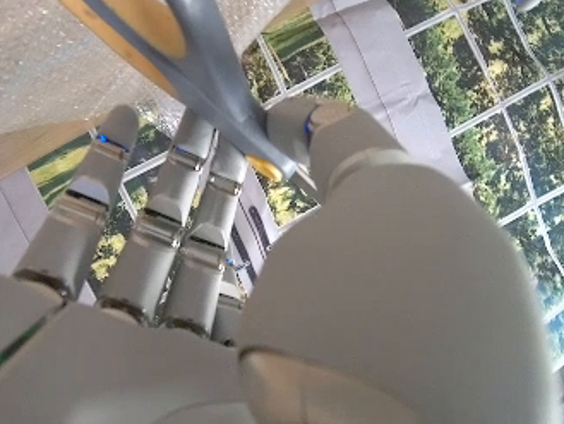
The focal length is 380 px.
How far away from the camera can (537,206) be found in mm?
831

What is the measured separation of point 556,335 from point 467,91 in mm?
476

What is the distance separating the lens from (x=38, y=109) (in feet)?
1.37

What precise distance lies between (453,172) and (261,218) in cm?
38.6

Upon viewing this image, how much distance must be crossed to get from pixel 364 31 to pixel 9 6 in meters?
0.62

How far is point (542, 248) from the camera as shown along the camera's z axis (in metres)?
0.83

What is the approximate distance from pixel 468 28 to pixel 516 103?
0.17m

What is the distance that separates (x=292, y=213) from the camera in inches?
27.34

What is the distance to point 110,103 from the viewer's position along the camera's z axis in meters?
0.52

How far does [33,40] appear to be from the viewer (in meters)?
0.30

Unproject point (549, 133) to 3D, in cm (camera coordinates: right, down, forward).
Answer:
(53.2, -14.3, 84.2)

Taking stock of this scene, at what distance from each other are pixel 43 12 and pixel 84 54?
96 millimetres

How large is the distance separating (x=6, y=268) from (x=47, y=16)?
16.88 inches

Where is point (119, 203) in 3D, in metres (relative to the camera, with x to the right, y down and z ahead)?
(-0.272, -0.012, 0.611)

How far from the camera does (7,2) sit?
0.25 metres

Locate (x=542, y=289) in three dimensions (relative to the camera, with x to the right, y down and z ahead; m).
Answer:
(0.515, 0.146, 0.816)

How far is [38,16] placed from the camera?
0.28 meters

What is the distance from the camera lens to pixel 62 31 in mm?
322
